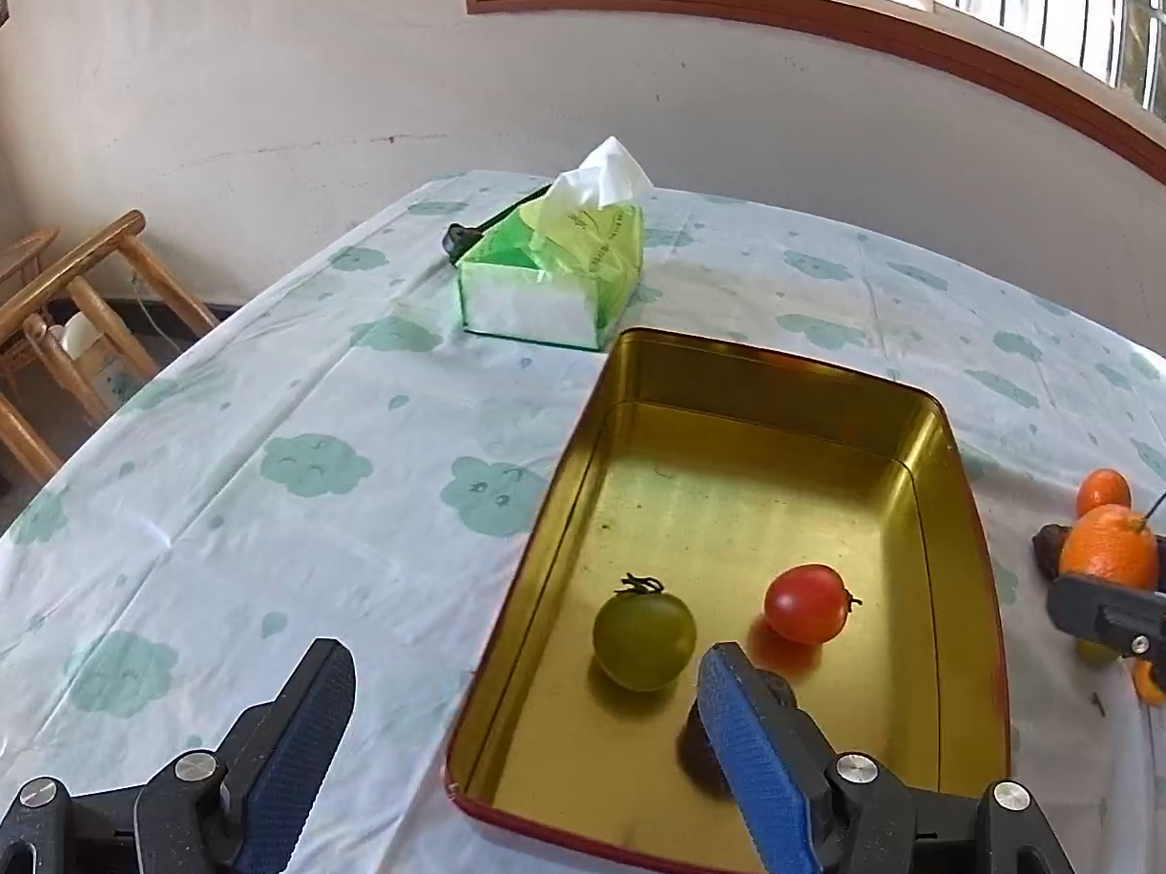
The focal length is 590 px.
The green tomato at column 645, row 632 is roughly 36 mm across.
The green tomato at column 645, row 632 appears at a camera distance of 193 mm.
